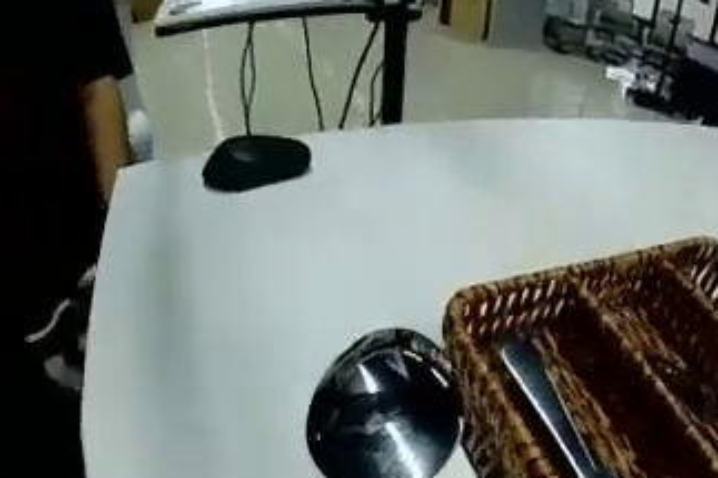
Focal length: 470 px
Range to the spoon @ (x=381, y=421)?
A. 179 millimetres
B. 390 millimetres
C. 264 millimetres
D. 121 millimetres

D. 121 millimetres

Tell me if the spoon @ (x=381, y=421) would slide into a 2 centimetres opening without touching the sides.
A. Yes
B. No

B. No

